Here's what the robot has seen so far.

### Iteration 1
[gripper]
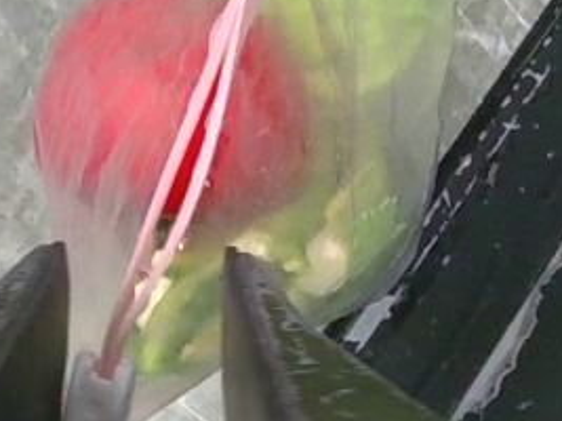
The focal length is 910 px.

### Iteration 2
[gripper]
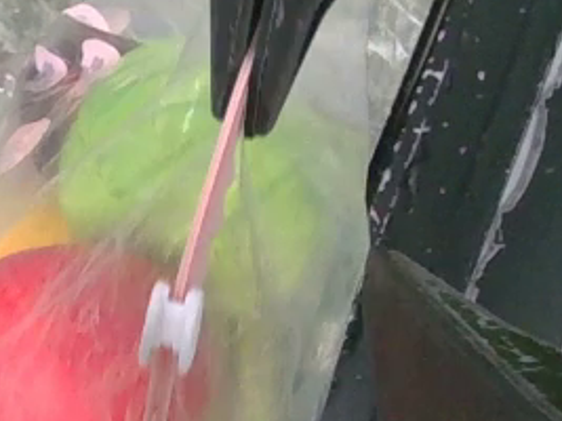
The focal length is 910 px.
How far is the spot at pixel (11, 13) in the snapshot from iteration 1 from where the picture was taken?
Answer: 0.462 m
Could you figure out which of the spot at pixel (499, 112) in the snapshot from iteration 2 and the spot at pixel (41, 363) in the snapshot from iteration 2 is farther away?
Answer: the spot at pixel (499, 112) in the snapshot from iteration 2
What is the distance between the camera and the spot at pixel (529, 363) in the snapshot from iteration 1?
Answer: 0.443 m
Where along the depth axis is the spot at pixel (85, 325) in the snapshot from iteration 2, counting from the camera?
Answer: 0.243 m
